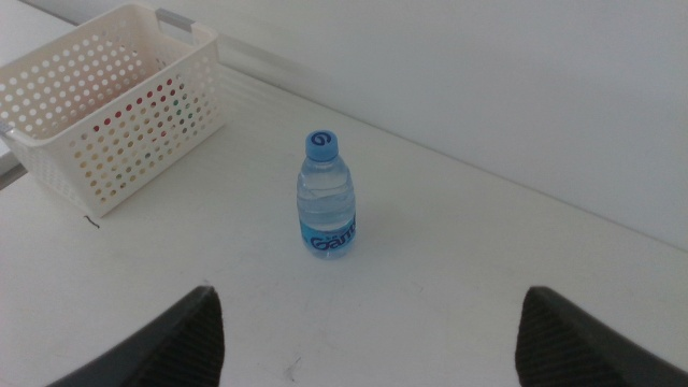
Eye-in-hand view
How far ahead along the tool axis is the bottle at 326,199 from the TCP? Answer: Still 36.7 centimeters.
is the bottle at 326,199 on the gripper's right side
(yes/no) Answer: no
